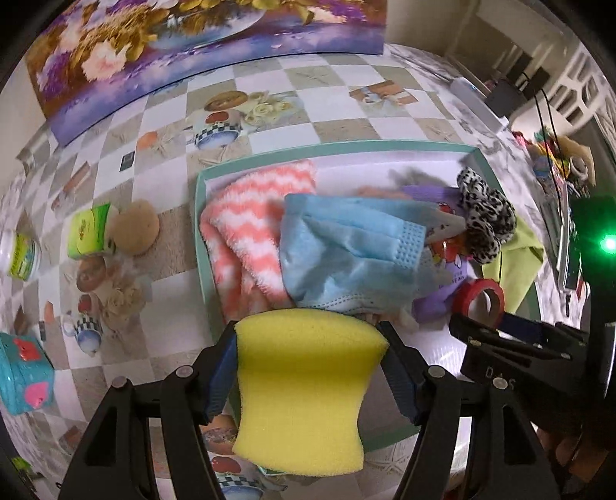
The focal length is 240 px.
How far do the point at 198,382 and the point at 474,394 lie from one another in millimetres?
101

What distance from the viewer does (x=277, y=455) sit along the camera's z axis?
79 mm

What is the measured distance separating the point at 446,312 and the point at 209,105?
12.94 inches

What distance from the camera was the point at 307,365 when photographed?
0.311ft

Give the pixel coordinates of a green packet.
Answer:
(87, 231)

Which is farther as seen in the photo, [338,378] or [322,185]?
[322,185]

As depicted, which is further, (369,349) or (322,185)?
(322,185)

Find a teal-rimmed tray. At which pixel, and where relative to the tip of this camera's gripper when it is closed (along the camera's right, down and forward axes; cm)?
[200, 215], offset (-7.5, -6.9, 2.4)

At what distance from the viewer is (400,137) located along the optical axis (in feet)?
0.720

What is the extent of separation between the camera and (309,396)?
91 millimetres

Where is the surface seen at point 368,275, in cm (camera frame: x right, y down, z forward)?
(3.0, 0.6, 11.1)

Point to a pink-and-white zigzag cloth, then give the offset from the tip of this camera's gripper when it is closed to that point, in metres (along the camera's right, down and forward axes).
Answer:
(250, 215), offset (-0.033, -0.063, 0.004)

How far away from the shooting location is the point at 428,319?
0.560ft

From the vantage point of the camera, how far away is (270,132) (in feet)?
0.684

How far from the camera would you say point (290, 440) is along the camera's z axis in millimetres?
83

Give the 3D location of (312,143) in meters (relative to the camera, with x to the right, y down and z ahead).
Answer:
(0.006, -0.117, 0.208)

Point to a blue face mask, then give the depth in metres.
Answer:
(343,246), 0.111 metres

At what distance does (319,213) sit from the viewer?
114 millimetres

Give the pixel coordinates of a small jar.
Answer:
(23,254)

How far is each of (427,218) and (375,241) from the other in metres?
0.043

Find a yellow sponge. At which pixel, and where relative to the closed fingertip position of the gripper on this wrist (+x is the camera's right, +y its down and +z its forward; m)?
(304, 389), offset (-0.001, 0.020, -0.038)

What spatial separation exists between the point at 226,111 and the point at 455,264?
275 mm

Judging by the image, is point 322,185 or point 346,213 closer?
point 346,213
